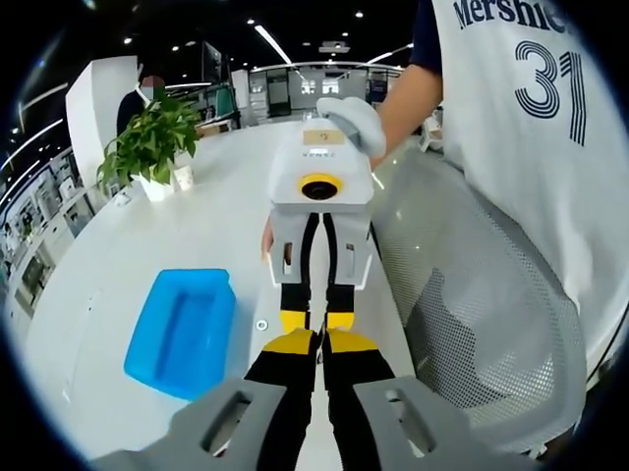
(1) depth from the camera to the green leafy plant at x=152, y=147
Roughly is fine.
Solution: 14in
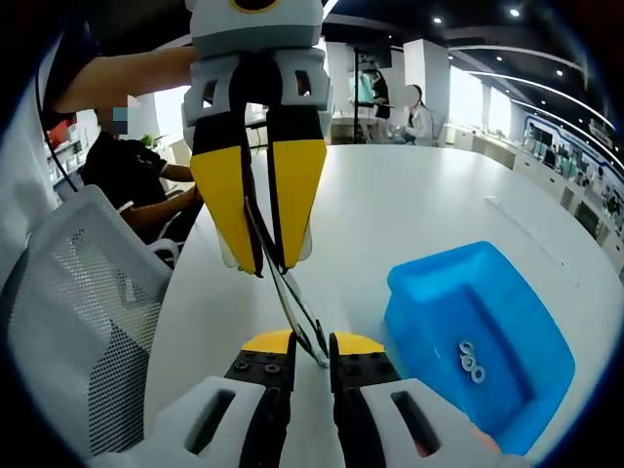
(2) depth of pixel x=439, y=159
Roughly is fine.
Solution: 21in
